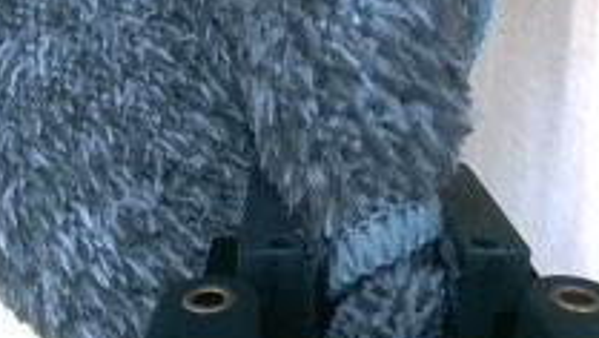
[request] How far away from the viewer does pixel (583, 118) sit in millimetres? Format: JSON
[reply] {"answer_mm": 128}
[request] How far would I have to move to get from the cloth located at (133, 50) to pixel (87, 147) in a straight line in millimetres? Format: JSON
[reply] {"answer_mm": 21}
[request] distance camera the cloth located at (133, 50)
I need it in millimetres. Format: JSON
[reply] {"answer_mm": 123}
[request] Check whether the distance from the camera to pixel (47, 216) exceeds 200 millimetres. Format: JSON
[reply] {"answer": false}
